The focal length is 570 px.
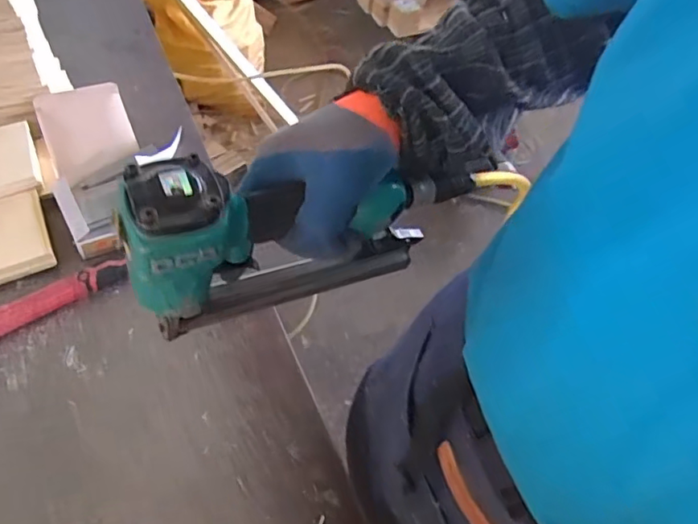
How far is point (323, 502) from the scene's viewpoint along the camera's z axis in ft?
1.81

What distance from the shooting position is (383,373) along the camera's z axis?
2.116 ft

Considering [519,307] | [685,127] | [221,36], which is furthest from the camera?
[221,36]

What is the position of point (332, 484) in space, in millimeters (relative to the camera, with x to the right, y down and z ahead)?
(-18, 214, 562)

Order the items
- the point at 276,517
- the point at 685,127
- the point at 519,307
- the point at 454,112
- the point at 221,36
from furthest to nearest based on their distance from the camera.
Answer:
the point at 221,36, the point at 276,517, the point at 454,112, the point at 519,307, the point at 685,127

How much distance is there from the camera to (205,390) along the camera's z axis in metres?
0.60

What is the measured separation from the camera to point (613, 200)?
0.28 meters

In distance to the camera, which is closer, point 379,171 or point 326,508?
point 379,171

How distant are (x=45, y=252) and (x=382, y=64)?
1.563 feet

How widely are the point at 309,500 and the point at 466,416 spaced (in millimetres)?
227

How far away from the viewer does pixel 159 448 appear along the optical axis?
556mm

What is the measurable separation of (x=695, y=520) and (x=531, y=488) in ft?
0.28

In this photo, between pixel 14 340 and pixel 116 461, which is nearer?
pixel 116 461

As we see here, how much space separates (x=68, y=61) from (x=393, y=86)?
0.69 m

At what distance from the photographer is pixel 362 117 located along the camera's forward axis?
373 millimetres

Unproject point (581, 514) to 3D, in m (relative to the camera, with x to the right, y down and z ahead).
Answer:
(0.116, 0.127, 0.310)

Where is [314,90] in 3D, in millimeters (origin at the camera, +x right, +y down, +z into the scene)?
(-131, -634, 2077)

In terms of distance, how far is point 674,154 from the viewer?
0.808ft

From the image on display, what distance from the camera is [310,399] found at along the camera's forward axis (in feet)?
1.97

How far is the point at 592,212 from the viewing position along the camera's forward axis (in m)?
0.29

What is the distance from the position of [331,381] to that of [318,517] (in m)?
0.81

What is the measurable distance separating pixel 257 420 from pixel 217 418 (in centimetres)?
4.2

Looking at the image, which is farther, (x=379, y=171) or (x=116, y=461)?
(x=116, y=461)
